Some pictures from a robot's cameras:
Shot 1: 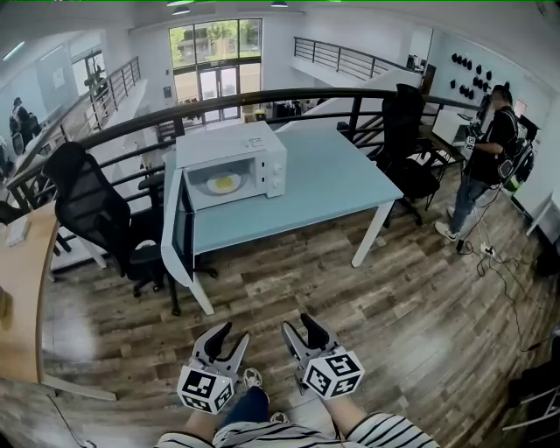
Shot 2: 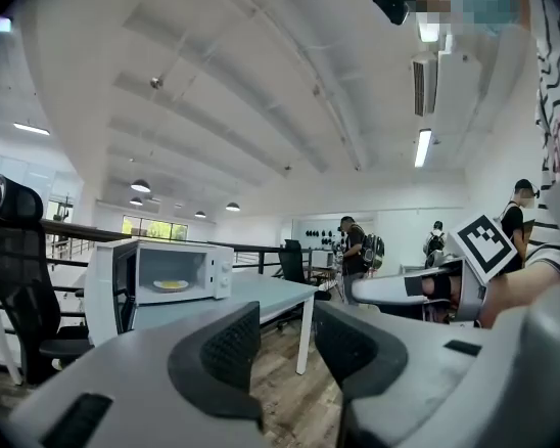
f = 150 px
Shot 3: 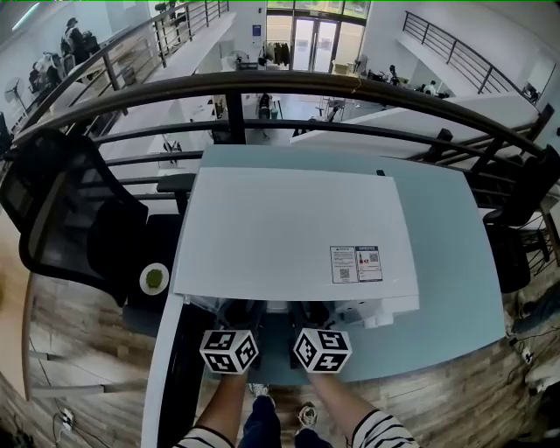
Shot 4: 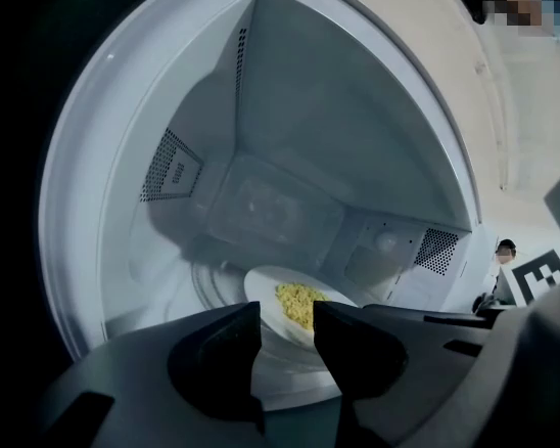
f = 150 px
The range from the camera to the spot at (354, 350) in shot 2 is 0.06 metres.
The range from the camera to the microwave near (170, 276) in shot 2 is 0.75 metres.
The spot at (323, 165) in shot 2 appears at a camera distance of 4.83 metres.
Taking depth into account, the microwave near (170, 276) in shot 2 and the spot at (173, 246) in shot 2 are 0.34 metres apart.
